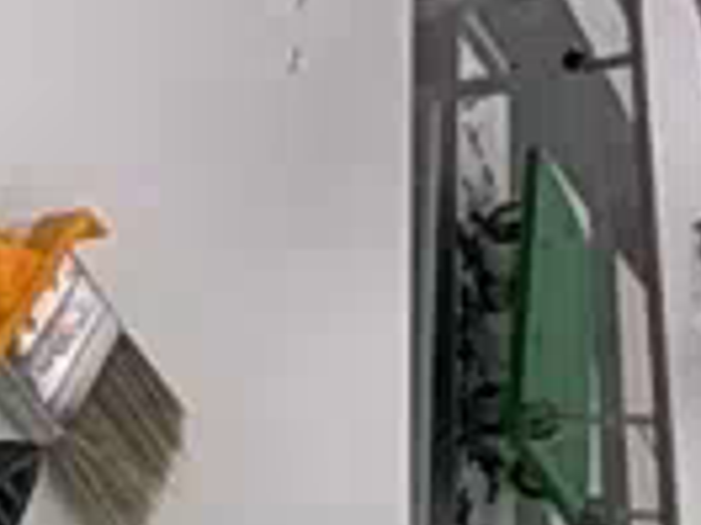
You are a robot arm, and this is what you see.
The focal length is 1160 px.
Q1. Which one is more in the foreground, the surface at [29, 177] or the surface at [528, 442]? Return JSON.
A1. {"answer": "surface at [29, 177]"}

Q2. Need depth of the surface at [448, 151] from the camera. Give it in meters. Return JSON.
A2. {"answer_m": 2.93}

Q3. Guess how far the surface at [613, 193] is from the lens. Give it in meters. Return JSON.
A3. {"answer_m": 4.55}

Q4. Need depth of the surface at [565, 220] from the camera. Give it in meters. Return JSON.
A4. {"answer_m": 3.17}

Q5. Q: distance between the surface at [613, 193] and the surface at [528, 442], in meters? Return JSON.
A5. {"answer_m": 2.15}

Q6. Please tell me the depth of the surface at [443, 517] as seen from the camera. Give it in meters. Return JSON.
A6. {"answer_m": 2.61}

